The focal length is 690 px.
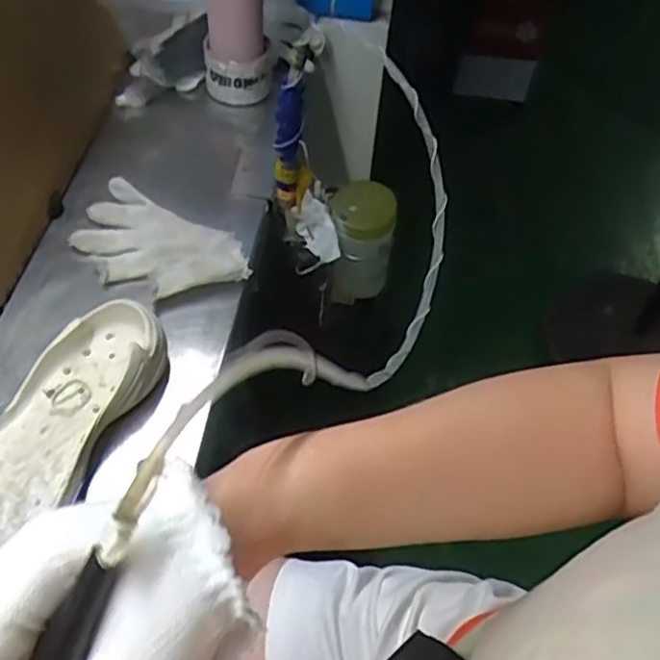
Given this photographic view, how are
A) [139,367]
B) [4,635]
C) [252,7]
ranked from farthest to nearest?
[252,7]
[139,367]
[4,635]

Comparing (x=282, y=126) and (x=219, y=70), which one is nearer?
(x=282, y=126)

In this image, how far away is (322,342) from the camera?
3.195 feet

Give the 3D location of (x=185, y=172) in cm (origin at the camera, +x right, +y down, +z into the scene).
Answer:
(-18.6, -20.3, 88.5)

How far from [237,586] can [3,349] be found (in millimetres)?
464

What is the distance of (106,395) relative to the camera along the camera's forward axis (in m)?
0.56

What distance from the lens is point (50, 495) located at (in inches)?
20.37

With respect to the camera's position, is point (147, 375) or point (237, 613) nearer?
point (237, 613)

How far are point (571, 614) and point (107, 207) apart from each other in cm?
60.5

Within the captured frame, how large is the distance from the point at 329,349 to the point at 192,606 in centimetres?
78.0

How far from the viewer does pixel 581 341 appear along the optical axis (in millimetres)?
1788

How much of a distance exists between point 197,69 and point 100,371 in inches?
18.17

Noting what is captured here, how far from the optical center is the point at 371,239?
81.4 cm

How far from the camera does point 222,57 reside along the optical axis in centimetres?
84.2

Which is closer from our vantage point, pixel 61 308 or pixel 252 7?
pixel 61 308

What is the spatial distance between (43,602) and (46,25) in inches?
25.25

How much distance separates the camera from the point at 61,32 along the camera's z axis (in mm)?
712

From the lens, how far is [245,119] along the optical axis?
0.91 m

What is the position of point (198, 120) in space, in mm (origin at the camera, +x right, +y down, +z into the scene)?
(-171, -272, 893)

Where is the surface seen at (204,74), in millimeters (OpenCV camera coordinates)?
(-158, -321, 864)

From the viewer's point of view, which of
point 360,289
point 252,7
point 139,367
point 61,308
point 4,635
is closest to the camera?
point 4,635

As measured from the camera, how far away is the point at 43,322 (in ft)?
2.08

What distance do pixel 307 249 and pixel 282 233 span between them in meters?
0.04
